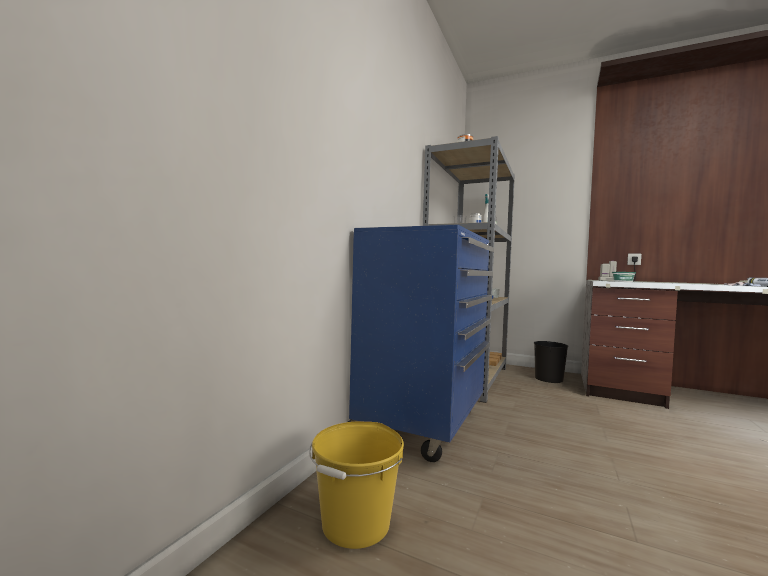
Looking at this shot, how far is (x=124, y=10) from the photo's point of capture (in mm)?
745

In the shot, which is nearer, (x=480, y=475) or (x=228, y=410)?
(x=228, y=410)

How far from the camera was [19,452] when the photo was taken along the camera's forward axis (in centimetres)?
62.9

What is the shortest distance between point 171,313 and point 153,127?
1.392 ft

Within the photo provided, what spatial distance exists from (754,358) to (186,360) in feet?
11.19

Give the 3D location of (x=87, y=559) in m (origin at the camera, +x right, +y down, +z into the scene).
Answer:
(-0.600, 0.549, 0.731)

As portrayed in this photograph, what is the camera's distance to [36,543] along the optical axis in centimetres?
65.6

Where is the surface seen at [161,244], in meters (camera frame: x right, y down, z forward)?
(-0.515, -0.101, 0.836)

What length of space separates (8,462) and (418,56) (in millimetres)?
2479

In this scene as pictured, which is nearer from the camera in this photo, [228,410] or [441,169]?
[228,410]

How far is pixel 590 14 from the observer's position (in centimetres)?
236.0

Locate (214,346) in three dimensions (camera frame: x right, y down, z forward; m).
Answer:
(-0.460, 0.159, 0.979)

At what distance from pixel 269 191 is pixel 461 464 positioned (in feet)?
4.21

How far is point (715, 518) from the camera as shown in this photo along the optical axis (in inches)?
47.08

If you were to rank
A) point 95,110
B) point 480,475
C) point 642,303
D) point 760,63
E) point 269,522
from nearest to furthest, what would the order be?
point 95,110
point 269,522
point 480,475
point 642,303
point 760,63

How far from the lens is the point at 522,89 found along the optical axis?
3065 millimetres

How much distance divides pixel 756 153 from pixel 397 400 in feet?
9.69

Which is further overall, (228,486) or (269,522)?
(269,522)

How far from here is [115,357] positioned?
76.0 cm

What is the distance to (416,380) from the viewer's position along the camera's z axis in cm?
146.0

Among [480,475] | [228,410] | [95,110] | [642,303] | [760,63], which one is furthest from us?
[760,63]

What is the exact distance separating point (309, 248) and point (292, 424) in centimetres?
63.7

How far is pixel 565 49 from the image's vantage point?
8.965 feet
